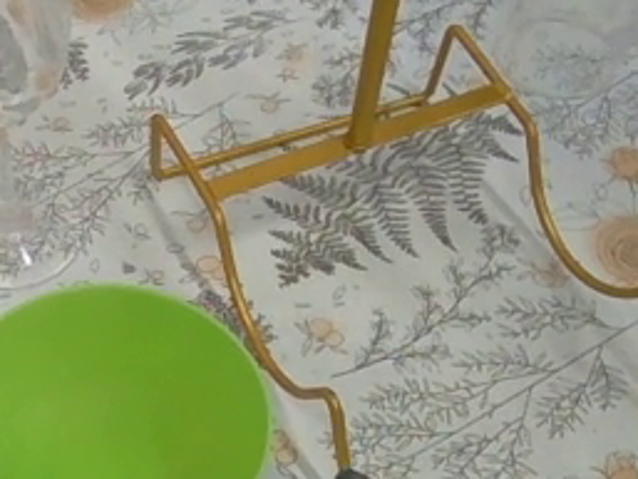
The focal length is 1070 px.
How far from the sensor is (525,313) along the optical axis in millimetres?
507

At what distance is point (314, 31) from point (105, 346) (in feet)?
1.162

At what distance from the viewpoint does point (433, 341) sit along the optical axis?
1.609ft

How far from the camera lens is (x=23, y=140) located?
0.538 meters

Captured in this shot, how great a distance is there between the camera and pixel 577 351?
49.8 cm

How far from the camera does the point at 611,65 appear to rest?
610mm

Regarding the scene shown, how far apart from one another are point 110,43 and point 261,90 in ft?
0.292

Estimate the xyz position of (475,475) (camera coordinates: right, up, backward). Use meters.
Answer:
(0.061, -0.096, -0.451)

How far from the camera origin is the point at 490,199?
0.548 metres

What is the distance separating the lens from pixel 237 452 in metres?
0.282

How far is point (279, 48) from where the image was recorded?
601mm

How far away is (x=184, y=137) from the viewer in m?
0.552

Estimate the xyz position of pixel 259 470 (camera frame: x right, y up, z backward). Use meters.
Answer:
(-0.014, -0.054, -0.253)

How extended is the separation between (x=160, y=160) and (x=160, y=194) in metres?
0.017

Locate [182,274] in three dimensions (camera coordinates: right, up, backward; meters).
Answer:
(-0.063, -0.016, -0.497)
